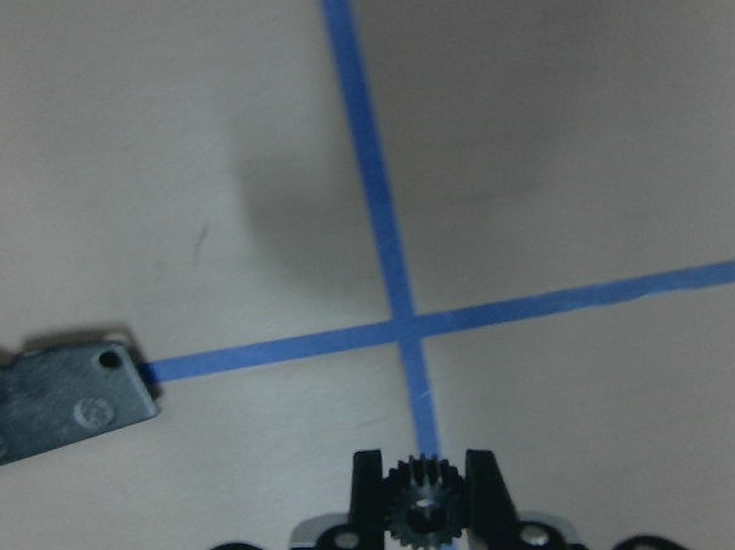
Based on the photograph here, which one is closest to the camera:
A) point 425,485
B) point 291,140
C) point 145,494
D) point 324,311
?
point 425,485

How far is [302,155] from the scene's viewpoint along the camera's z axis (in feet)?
0.711

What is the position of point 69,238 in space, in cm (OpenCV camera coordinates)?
(-11.0, -1.3, 22.1)

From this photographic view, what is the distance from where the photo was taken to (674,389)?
0.851 ft

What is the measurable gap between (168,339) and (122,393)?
26 mm

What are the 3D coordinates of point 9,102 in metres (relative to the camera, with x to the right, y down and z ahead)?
(-0.122, -0.059, 0.204)

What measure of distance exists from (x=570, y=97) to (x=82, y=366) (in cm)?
20.8

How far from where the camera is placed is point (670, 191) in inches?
9.07

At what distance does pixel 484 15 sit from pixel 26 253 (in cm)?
18.7

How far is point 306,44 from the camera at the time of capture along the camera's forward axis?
20.5cm

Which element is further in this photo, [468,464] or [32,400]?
[32,400]

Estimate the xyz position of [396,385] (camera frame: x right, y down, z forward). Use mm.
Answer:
(12, 47, 250)

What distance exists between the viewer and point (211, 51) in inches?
8.01

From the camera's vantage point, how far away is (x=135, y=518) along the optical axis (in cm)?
26.2

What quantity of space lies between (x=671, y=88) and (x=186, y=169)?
18.1cm

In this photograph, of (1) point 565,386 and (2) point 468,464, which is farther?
(1) point 565,386

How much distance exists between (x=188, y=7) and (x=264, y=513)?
0.681ft

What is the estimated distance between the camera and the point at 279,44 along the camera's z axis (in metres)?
0.204

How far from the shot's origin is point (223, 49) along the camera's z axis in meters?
0.204

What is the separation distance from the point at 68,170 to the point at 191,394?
0.322 ft

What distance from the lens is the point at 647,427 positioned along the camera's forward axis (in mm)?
265

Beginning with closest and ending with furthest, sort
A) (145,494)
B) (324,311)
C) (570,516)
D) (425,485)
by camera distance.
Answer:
(425,485) → (324,311) → (145,494) → (570,516)

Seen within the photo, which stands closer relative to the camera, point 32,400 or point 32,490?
point 32,400
